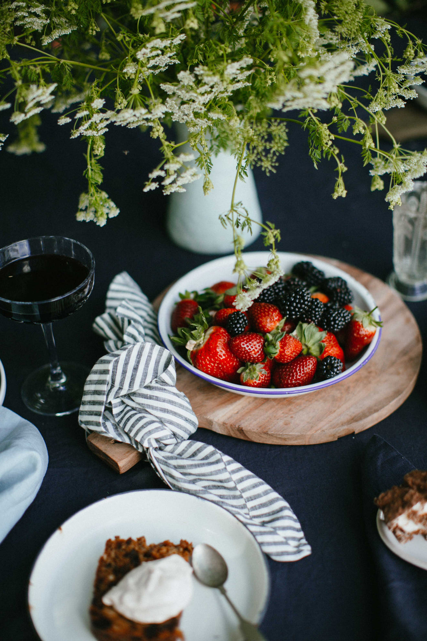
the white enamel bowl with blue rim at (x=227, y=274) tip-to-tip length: 0.23 meters
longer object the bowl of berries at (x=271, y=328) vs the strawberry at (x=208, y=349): the bowl of berries
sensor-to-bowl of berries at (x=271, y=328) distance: 0.66 meters
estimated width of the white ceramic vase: 0.11 meters
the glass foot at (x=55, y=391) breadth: 0.06 meters
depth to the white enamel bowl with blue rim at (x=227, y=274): 0.77 meters
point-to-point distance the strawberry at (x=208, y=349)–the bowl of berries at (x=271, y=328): 0.06 meters
